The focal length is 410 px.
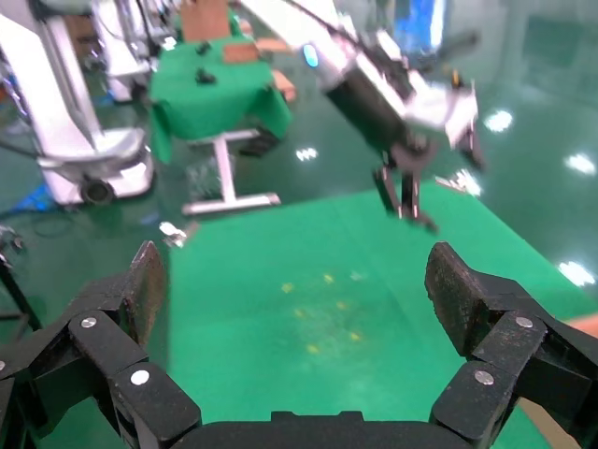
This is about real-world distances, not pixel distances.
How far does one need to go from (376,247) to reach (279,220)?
198mm

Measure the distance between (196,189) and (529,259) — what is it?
6.289ft

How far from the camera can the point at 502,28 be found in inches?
131.20

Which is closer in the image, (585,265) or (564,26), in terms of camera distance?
(585,265)

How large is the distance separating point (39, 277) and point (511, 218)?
204.4 cm

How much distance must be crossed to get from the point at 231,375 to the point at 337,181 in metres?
1.702

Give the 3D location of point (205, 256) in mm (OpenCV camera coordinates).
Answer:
(-170, 58, 723)

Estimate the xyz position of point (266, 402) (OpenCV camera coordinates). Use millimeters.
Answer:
(-40, 214, 485)

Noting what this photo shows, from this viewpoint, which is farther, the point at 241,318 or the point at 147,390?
the point at 241,318

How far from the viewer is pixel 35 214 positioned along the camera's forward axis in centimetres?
219.9

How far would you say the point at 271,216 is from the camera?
824 millimetres

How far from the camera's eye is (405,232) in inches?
30.24

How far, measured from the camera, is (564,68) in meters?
2.748

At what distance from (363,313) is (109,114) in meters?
3.625

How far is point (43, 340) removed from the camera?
0.090m

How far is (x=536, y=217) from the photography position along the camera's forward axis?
169.1cm

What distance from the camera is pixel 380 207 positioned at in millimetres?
844

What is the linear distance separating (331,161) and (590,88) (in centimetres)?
165.1

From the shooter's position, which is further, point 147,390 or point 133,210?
point 133,210

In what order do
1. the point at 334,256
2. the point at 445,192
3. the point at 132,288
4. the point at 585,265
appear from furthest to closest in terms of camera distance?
the point at 585,265 > the point at 445,192 > the point at 334,256 > the point at 132,288

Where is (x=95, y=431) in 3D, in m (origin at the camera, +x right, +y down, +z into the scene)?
(-0.616, 0.628, 1.173)

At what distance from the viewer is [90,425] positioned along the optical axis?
46.81 inches

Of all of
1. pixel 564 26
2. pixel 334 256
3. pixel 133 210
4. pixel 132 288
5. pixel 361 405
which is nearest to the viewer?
pixel 132 288
